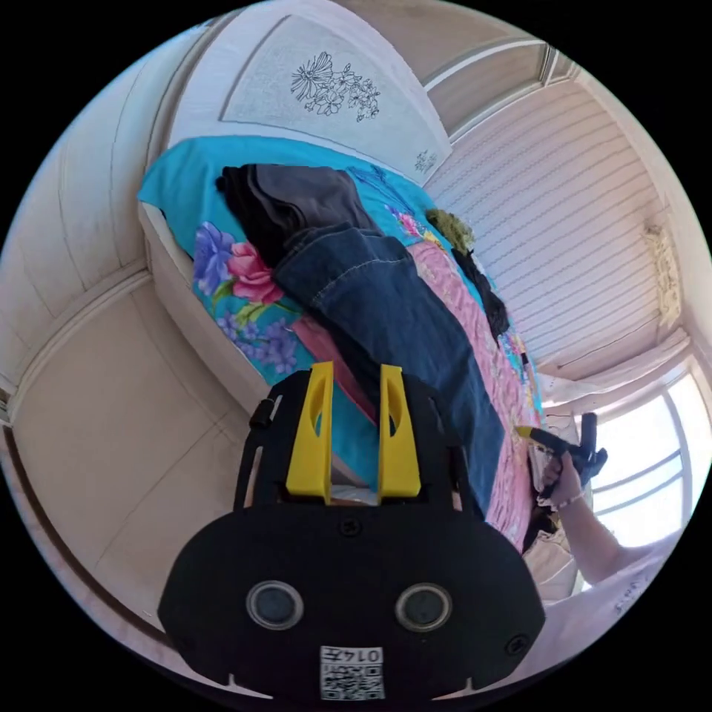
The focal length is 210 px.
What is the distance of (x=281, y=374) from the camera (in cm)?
27.3

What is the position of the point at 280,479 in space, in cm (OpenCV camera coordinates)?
(-2.7, 3.9, 6.1)

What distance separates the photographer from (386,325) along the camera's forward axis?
0.276 metres

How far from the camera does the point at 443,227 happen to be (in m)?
1.021

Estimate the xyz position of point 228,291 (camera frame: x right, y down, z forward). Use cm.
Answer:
(-17.9, -9.8, 24.3)

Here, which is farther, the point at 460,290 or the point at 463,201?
the point at 463,201

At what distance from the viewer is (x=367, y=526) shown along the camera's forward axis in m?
0.046

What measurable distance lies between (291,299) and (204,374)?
0.614 m

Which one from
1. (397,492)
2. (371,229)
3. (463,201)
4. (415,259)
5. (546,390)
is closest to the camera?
(397,492)

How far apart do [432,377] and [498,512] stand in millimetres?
491

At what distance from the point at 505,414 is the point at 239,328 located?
2.840 ft

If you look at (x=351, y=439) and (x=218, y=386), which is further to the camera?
(x=218, y=386)

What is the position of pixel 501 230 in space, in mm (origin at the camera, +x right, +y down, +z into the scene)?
(1297, -1212, 1412)

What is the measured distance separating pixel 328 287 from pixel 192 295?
19.4 cm

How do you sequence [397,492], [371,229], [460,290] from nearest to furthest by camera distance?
1. [397,492]
2. [371,229]
3. [460,290]

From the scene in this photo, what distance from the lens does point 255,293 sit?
257mm

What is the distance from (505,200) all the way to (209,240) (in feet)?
7.251

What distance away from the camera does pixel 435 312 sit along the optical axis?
1.194ft

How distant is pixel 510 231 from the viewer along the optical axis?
1371mm

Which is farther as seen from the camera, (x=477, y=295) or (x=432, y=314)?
(x=477, y=295)

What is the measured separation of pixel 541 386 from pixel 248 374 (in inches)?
104.22

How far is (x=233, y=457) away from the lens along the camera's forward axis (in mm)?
597

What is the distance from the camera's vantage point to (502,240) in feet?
4.799
